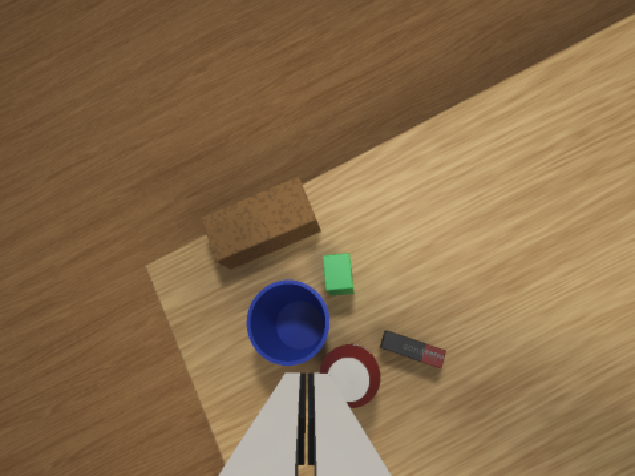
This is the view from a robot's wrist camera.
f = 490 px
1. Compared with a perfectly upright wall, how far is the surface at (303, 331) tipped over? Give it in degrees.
90 deg.
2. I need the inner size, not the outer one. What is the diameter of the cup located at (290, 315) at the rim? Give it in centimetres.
6 cm.
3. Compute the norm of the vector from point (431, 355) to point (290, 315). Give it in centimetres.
14 cm.
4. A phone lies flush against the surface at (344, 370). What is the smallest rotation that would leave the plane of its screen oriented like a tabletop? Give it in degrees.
0 deg.
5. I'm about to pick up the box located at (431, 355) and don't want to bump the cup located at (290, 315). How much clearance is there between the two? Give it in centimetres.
5 cm.
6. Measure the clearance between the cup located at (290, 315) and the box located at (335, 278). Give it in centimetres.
1 cm.
